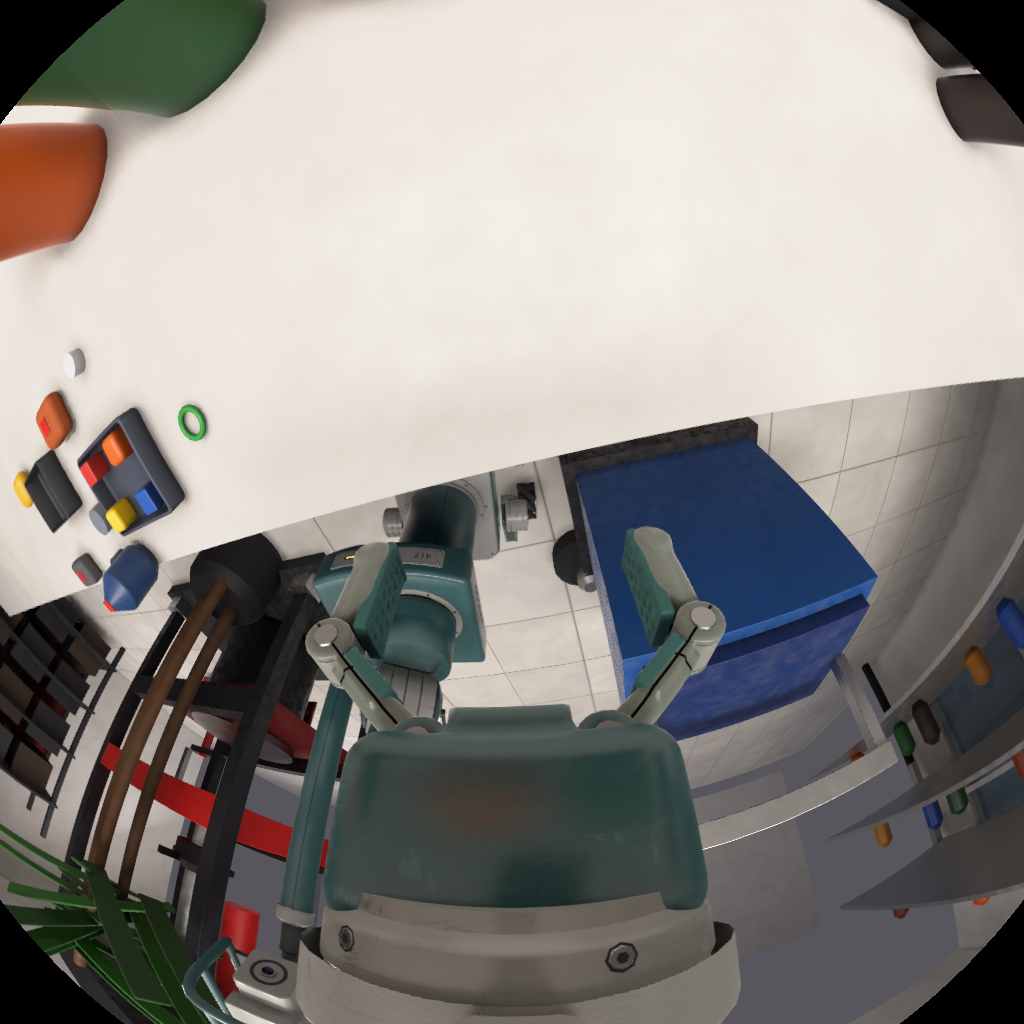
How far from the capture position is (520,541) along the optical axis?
5.410 feet

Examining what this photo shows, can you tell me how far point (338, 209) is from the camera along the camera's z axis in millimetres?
217

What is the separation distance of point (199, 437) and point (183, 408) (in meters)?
0.038

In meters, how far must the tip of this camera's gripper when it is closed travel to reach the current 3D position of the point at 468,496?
0.828

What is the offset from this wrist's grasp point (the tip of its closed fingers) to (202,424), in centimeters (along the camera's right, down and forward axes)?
(-32.7, -10.5, 19.1)

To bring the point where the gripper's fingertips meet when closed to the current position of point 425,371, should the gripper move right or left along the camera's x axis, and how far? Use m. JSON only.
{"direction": "left", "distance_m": 0.072}

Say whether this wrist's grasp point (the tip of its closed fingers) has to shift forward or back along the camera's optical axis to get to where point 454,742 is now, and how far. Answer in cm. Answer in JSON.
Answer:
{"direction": "back", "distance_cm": 6.6}

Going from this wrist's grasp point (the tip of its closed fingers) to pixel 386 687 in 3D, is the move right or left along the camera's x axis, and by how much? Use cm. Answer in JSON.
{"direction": "left", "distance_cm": 2.7}

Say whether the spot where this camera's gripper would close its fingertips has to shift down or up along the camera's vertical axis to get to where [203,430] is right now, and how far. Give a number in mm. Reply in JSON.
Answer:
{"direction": "up", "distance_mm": 100}

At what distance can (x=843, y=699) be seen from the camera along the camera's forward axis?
3409 mm

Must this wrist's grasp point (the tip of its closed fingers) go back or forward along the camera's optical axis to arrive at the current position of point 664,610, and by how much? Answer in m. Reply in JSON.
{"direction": "back", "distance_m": 0.033}

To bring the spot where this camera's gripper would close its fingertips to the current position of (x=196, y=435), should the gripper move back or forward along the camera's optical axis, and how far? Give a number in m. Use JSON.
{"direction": "forward", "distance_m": 0.199}

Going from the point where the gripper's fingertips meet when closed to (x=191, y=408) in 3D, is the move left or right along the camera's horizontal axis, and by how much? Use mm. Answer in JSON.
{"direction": "left", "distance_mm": 337}

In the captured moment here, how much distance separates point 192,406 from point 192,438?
0.126 ft

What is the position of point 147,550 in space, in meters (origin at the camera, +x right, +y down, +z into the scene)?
(-0.580, 0.061, 0.420)

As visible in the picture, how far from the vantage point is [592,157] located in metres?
0.199

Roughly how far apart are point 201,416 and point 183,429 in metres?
0.037

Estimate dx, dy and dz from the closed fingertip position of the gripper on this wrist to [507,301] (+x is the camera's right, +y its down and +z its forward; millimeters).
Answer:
(-3, -177, 152)

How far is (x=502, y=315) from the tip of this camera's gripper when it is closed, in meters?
0.231

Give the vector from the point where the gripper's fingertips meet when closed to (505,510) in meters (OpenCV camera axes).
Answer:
(-0.018, -0.017, 0.981)
